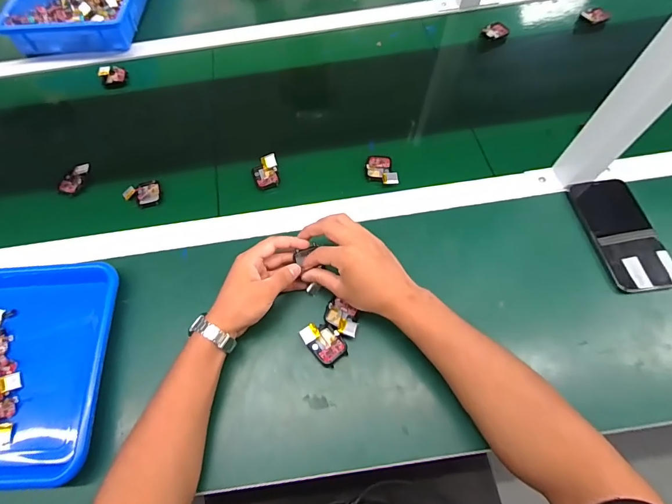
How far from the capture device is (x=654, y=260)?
0.50 meters

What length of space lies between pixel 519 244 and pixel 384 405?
266 millimetres

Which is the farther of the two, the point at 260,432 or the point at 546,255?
the point at 546,255

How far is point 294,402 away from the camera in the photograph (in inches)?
16.82

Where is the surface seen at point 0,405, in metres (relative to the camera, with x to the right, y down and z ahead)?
(-0.376, 0.172, 0.392)

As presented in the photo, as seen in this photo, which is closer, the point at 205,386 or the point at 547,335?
the point at 205,386

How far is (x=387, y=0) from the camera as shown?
0.98 m

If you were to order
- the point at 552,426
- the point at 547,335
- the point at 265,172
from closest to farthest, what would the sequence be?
the point at 552,426 → the point at 547,335 → the point at 265,172

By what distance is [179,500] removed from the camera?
354mm

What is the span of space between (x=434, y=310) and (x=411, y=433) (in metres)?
0.14

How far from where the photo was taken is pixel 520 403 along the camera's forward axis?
14.61 inches

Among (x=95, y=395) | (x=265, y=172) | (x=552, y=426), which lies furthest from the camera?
(x=265, y=172)

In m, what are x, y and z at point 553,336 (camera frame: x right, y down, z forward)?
(0.250, 0.098, 0.472)

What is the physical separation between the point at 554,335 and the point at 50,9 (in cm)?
102.2

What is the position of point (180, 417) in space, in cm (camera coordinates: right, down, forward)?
(-15.6, 16.6, 36.9)

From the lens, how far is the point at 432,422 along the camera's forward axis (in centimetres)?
42.5

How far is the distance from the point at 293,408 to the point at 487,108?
619 millimetres

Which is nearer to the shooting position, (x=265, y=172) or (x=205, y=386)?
(x=205, y=386)

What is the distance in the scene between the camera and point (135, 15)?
2.275 feet

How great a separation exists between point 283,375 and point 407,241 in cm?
23.8

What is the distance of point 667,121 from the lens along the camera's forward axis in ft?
2.25

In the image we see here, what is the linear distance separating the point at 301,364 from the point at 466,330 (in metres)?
0.18

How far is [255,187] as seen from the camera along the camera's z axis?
561mm
